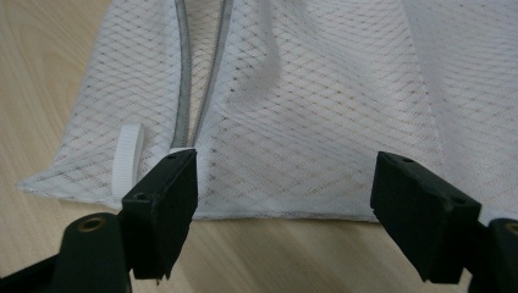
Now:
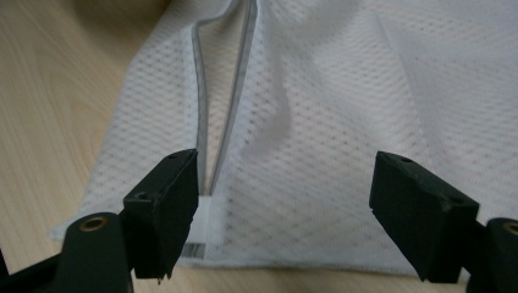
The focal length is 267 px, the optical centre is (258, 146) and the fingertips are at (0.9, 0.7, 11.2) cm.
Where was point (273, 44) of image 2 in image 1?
out of view
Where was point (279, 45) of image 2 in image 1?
out of view
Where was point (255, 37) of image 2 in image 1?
out of view
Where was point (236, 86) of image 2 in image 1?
[220, 31]
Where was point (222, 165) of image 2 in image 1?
[206, 115]
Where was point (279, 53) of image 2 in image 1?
out of view
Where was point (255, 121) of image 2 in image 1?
[242, 68]
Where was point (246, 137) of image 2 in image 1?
[231, 85]
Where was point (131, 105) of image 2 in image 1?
[107, 54]
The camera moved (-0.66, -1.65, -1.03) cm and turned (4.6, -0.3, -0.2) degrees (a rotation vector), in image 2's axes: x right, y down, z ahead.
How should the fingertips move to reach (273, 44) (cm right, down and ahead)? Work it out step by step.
Same point in image 1: out of view, so can't triangulate
Depth by eye: about 18.3 cm
Right of the camera = (x - centre x) * depth / focal length = (273 - 258) * 18.3 / 267 = 1.0 cm
Down from the camera = (y - centre y) * depth / focal length = (44 - 146) * 18.3 / 267 = -7.0 cm
Offset = (right, down, depth) - fingertips = (1.0, -7.0, 18.3) - (0.9, 0.7, 11.2) = (0.1, -7.7, 7.1) cm
Between the fingers? no
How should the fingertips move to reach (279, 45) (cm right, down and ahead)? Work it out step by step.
Same point in image 1: out of view, so can't triangulate
Depth by eye: about 19.2 cm
Right of the camera = (x - centre x) * depth / focal length = (279 - 258) * 19.2 / 267 = 1.5 cm
Down from the camera = (y - centre y) * depth / focal length = (45 - 146) * 19.2 / 267 = -7.3 cm
Offset = (right, down, depth) - fingertips = (1.5, -7.3, 19.2) - (0.9, 0.7, 11.2) = (0.6, -8.0, 8.0) cm
Between the fingers? no
